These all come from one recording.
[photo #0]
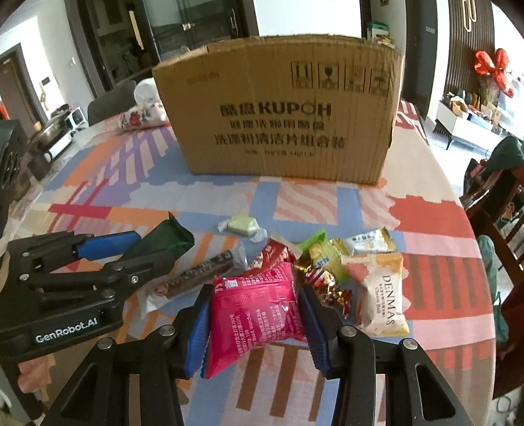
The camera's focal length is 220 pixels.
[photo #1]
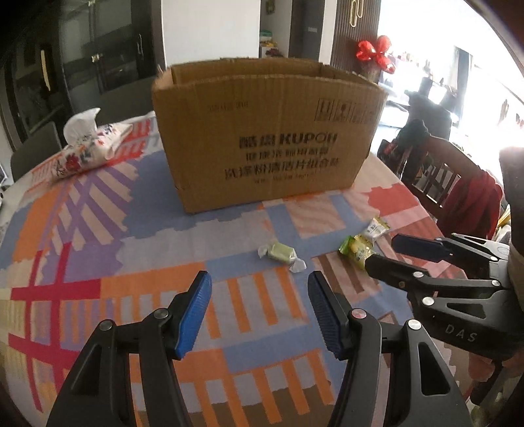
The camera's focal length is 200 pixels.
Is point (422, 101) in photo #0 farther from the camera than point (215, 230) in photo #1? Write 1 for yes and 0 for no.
1

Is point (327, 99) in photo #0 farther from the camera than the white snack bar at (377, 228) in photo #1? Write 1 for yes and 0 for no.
0

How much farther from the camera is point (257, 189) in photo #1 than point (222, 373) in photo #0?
103 mm

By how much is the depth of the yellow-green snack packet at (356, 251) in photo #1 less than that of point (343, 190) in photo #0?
35 mm

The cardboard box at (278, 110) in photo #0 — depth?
Around 180 mm

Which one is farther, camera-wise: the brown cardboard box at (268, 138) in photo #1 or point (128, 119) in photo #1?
Point (128, 119) in photo #1

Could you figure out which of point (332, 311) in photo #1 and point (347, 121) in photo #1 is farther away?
Point (347, 121) in photo #1

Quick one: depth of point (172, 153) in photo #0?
Around 326 mm

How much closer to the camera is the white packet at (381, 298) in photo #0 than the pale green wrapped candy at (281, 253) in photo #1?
74 mm

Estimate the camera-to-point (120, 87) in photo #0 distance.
Around 719 mm

